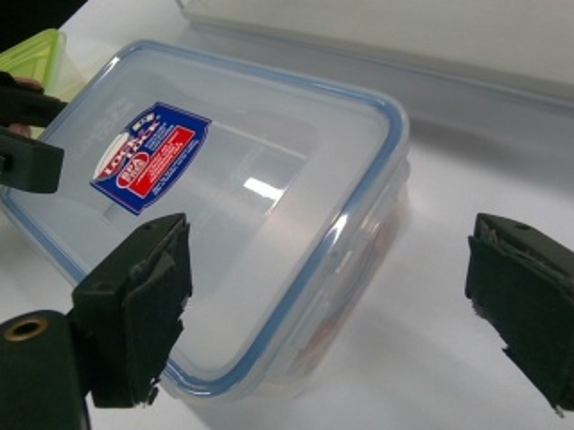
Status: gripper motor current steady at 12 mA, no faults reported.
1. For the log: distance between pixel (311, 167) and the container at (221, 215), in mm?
36mm.
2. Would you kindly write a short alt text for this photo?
A clear plastic food container with a blue-edged lid sits on a white surface near dark gripper fingers.
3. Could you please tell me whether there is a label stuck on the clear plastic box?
Yes, there is a label on it.
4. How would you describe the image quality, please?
Slightly soft and grainy.
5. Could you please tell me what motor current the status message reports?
The status message reports a gripper motor current of 12 mA.
